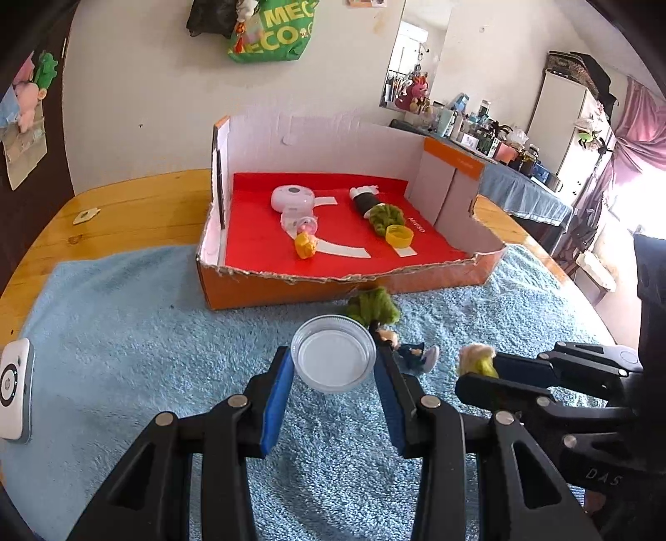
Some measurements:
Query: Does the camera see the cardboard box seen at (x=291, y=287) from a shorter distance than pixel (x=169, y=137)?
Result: yes
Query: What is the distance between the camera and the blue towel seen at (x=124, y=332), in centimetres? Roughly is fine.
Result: The estimated depth of the blue towel seen at (x=124, y=332) from the camera is 14 cm.
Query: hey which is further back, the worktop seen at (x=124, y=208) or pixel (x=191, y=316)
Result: Between the worktop seen at (x=124, y=208) and pixel (x=191, y=316), the more distant from the lens is the worktop seen at (x=124, y=208).
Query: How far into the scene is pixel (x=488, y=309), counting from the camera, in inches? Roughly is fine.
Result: The distance between the lens and pixel (x=488, y=309) is 9 in.
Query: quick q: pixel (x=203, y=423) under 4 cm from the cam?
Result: no
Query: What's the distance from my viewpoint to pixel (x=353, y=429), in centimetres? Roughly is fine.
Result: Pixel (x=353, y=429) has a depth from the camera of 13 cm.
